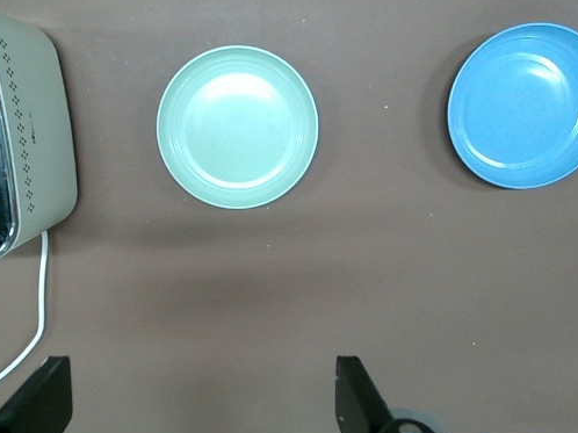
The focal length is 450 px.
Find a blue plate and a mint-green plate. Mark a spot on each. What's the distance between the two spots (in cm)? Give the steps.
Blue plate: pixel (525, 100), depth ≈ 56.0 cm
Mint-green plate: pixel (236, 114), depth ≈ 56.9 cm
Offset in the image plane ≈ 36.3 cm
Depth offset = 56.9 - 56.0 = 0.9 cm
Distance = √(offset in the image plane² + depth offset²) = √(36.3² + 0.9²) = 36.3 cm
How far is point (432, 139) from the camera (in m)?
0.576
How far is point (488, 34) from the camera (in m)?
0.552
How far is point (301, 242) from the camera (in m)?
0.605
